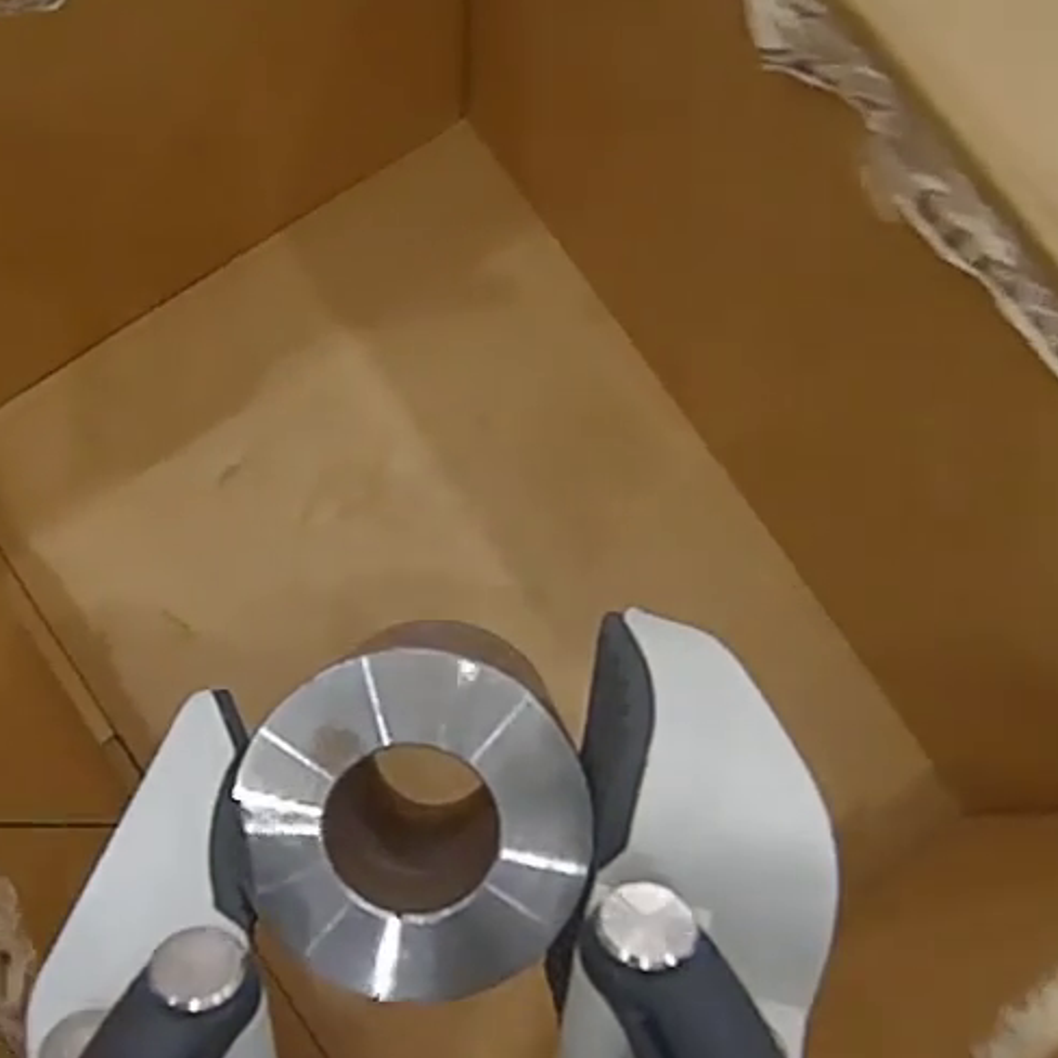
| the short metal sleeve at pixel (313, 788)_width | 4 cm |
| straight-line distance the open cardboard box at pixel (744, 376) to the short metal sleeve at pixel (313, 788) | 24 cm |
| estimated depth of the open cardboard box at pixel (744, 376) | 31 cm |
